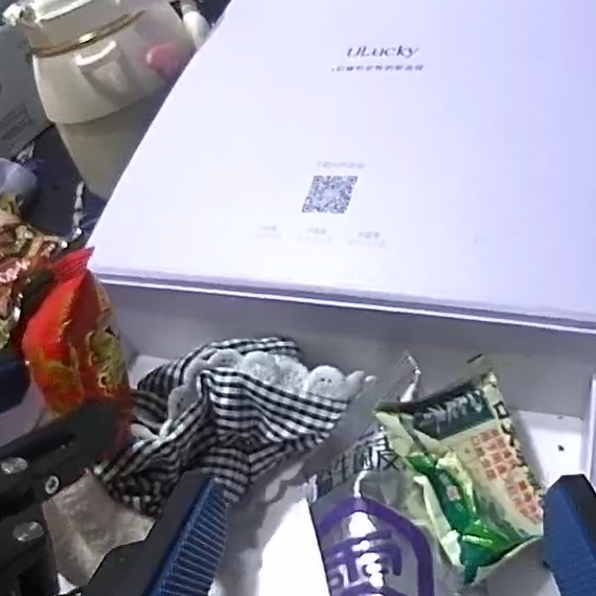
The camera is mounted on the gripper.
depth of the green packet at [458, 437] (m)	0.199
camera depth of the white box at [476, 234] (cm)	22.7
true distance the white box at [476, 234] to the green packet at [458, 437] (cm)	7.3
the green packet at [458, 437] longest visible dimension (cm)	5.6
